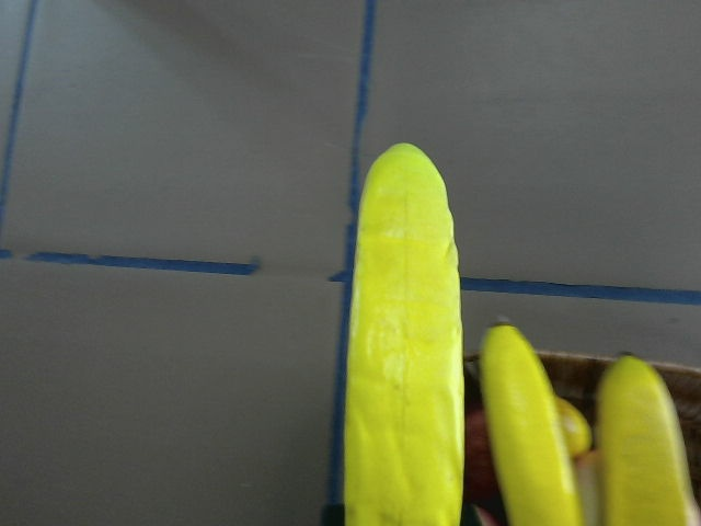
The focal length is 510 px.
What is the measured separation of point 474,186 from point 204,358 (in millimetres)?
280

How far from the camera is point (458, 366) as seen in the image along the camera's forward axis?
0.124 m

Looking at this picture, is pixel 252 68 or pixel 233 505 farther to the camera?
pixel 252 68

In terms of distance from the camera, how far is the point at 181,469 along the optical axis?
1.460 feet

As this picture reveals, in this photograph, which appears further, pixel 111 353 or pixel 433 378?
pixel 111 353

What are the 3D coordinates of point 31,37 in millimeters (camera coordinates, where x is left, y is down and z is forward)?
(365, -255, 573)

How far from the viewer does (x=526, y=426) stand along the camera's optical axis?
291 mm

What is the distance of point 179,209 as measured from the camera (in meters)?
0.486

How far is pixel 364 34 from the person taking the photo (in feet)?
1.520

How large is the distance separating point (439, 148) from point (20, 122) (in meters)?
0.463

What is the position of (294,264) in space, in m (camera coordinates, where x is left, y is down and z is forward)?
(0.051, 0.003, 0.446)

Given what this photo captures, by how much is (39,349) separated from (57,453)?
103mm

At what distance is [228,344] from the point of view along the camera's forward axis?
0.451 metres

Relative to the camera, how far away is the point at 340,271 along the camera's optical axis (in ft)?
1.426

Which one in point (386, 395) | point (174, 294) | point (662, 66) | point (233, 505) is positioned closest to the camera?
point (386, 395)

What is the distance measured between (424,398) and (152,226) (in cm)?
43.3

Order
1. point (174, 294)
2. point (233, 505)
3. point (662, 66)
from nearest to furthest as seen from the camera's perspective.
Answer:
point (662, 66), point (233, 505), point (174, 294)

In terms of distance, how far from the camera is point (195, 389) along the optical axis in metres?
0.453

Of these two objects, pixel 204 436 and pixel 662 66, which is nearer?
pixel 662 66

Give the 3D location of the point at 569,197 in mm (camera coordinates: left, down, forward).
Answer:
(-169, -50, 395)

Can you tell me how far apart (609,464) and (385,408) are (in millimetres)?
220

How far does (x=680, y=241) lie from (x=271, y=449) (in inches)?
14.11

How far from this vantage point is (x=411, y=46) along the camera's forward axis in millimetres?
449
